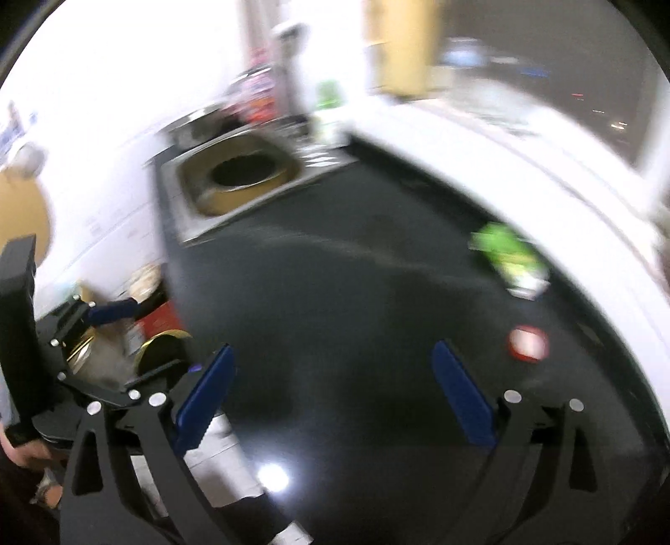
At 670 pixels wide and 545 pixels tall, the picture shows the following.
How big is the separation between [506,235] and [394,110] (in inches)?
13.01

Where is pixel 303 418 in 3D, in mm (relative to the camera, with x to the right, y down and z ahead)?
(-39, 164, 261)

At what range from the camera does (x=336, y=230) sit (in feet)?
1.405

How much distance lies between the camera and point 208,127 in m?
0.675

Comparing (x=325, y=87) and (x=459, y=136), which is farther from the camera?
(x=325, y=87)

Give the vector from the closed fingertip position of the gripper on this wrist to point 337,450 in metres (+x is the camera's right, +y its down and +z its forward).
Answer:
(-0.001, 0.158, 0.109)

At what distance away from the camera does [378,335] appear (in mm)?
318

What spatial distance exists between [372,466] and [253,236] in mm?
394

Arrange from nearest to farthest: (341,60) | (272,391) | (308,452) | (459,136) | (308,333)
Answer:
(308,452) → (272,391) → (308,333) → (459,136) → (341,60)

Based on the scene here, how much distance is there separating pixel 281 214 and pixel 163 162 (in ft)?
2.044

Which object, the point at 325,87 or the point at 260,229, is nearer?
the point at 260,229

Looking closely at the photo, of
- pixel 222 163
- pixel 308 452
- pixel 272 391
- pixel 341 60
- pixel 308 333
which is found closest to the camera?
pixel 308 452

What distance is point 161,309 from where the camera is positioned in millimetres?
937

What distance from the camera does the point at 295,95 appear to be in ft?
2.196

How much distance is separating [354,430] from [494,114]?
52.5 centimetres

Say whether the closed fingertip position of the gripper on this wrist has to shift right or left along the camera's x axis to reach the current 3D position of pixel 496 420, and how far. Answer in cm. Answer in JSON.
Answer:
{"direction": "right", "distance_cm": 4.9}

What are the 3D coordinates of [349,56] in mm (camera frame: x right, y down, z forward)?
(27, -493, 425)

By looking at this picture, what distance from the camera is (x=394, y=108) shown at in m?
0.441

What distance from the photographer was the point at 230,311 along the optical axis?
34.6cm

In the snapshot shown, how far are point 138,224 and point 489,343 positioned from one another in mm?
1279

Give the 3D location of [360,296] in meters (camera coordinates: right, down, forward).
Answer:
(0.032, 0.030, 0.353)

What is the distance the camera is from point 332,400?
27.2 cm

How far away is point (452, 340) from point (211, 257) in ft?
1.308

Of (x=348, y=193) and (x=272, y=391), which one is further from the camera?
(x=348, y=193)

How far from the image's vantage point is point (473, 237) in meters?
0.409

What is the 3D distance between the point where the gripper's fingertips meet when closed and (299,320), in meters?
0.213

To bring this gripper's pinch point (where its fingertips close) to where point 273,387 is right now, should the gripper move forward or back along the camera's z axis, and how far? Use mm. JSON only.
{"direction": "forward", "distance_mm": 154}
